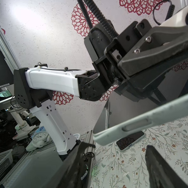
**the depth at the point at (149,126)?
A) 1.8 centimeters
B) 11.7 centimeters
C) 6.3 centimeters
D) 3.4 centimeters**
C)

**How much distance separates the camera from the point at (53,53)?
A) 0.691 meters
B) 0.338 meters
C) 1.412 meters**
A)

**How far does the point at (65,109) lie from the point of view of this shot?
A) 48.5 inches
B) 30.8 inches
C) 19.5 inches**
B)

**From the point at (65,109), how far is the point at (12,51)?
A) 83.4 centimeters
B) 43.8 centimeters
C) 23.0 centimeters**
B)

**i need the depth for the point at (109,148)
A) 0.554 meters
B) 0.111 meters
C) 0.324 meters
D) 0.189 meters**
A)

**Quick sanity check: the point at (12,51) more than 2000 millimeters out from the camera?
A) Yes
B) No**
B)

